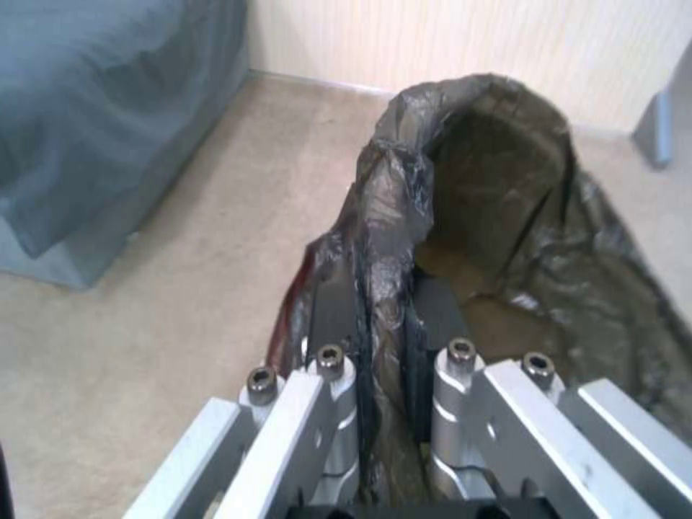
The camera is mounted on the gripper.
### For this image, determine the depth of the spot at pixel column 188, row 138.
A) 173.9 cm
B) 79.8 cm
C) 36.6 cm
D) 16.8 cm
B

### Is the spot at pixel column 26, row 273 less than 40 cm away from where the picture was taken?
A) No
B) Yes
A

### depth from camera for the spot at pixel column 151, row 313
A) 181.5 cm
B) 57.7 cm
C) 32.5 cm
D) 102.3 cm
B

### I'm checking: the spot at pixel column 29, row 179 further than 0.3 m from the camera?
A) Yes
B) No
A

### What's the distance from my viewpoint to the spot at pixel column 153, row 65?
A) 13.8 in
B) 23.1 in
B

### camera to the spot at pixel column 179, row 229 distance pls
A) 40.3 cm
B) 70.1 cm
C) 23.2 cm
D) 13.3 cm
B

